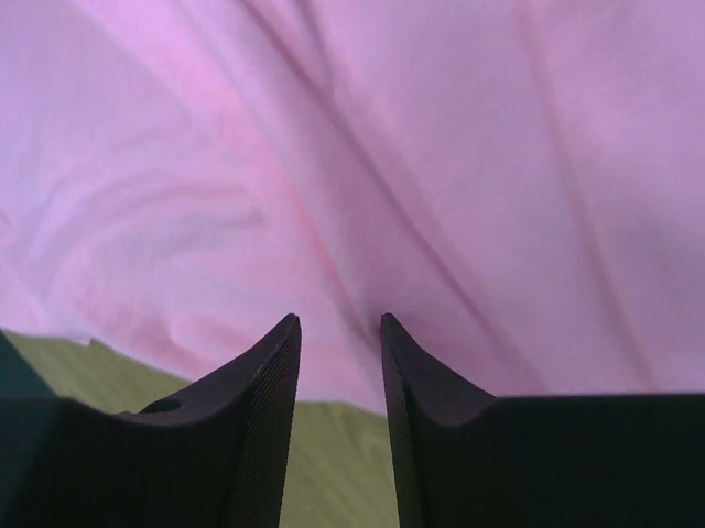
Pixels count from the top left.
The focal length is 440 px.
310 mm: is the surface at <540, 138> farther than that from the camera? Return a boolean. False
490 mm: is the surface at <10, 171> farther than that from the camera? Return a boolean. False
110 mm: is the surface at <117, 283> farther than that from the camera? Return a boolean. True
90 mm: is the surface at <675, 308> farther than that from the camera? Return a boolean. True
